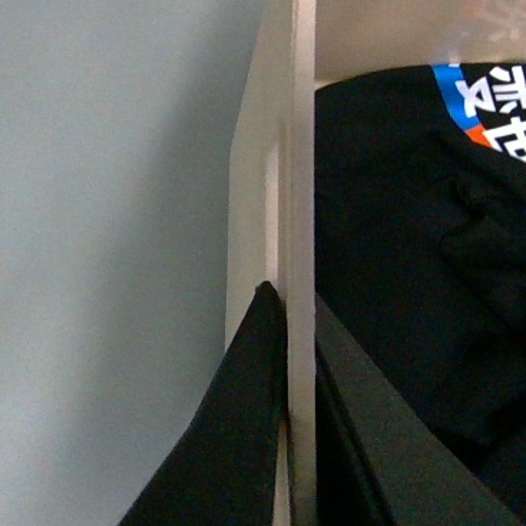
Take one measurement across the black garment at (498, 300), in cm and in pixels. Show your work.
Real span ≈ 19.9 cm
Endpoints: (498, 66), (498, 480)
Span in pixels = 480 − 66 = 414 px
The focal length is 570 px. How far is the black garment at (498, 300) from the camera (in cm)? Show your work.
Distance from the camera = focal length × real span ÷ span in pixels = 570 × 19.9 ÷ 414 = 27.4 cm
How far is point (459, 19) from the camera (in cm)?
25.5
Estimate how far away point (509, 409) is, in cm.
25.7
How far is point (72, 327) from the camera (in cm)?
35.2
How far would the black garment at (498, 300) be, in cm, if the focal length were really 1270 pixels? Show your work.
Distance from the camera = focal length × real span ÷ span in pixels = 1270 × 19.9 ÷ 414 = 61.0 cm
